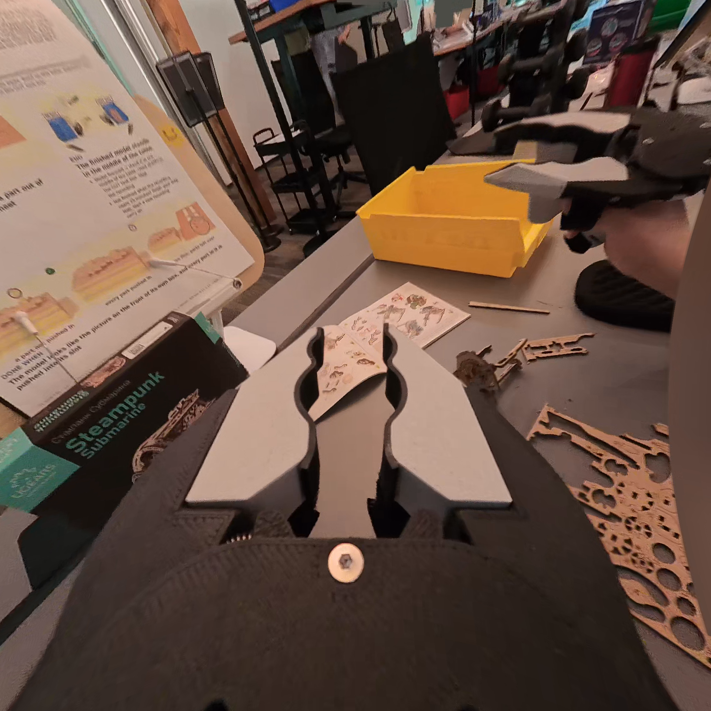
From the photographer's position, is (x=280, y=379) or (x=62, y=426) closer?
(x=280, y=379)

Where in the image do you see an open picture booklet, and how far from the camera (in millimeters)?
(415, 315), 470 millimeters

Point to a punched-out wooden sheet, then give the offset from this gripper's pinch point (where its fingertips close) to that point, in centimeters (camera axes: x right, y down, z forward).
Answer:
(631, 507), offset (22.5, 13.8, 9.0)

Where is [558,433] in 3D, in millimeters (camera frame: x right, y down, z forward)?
(199, 77, 293)

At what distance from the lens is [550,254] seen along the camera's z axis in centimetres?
49.2

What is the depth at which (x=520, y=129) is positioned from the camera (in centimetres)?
27.3

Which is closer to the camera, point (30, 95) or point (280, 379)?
point (280, 379)

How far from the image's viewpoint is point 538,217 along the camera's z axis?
28.5cm

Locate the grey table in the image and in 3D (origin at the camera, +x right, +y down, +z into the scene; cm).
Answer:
[558, 384], at (22.6, 3.3, 33.3)

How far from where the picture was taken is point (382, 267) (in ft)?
1.948

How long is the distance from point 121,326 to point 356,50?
388.5cm

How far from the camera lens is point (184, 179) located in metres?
0.359

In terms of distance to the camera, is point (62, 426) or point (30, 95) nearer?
point (62, 426)

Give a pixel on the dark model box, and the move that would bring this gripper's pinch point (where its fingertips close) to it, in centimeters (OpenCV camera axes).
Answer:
(127, 404), offset (-20.1, 5.7, 11.1)

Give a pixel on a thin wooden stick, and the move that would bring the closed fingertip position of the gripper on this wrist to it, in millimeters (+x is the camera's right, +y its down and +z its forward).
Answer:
[507,307], offset (220, -55, 276)

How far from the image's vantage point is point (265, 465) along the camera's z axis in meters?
0.071

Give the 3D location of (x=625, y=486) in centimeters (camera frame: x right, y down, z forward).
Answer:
(22.9, 11.1, 25.3)

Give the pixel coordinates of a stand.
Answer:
(96,192)

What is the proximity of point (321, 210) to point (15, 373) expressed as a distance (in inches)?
105.82

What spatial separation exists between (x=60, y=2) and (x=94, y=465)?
4462mm

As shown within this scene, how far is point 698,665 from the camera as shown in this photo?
185 millimetres

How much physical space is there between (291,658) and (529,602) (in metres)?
0.036

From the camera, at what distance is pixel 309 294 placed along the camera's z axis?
1.937 feet
